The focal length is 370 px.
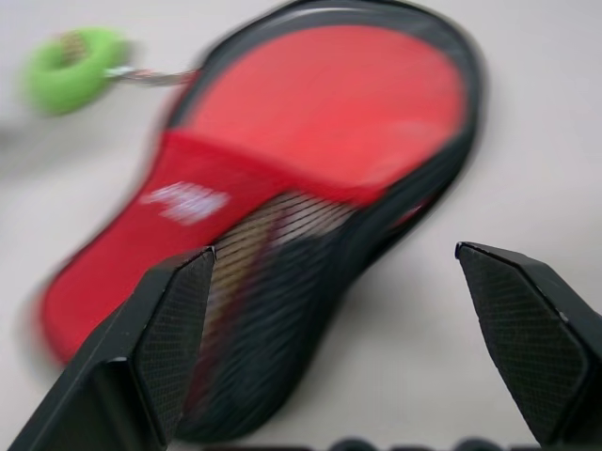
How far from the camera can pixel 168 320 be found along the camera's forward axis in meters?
0.071

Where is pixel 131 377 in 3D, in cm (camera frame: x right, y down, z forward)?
(-2.7, 2.4, 5.9)

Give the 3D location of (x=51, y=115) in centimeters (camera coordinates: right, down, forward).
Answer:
(-18.2, -8.2, 27.0)

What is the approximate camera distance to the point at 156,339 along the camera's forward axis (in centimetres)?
6.5

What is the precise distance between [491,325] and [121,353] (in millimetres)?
79

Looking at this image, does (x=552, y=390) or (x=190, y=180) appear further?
(x=190, y=180)

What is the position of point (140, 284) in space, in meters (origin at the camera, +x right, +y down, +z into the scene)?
(-0.031, 0.012, 0.073)

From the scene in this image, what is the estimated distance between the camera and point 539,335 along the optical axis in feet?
0.225

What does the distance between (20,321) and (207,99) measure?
160 millimetres

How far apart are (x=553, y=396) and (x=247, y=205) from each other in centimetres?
13.2

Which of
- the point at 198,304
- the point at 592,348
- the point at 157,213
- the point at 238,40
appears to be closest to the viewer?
the point at 592,348

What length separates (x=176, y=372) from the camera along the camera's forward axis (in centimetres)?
7.3

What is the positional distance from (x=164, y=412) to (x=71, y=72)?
277mm

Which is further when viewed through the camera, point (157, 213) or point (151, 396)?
point (157, 213)

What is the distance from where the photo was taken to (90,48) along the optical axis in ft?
0.894

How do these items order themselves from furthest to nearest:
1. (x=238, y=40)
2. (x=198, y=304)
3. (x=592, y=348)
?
(x=238, y=40) > (x=198, y=304) > (x=592, y=348)

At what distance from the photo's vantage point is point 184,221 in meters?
0.171

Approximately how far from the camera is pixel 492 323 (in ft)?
0.281

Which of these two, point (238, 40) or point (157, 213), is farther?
point (238, 40)

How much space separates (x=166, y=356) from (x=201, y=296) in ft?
0.078

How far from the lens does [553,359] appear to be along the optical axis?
0.213 ft

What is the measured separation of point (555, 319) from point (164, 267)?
77 millimetres

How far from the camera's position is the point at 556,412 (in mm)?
64
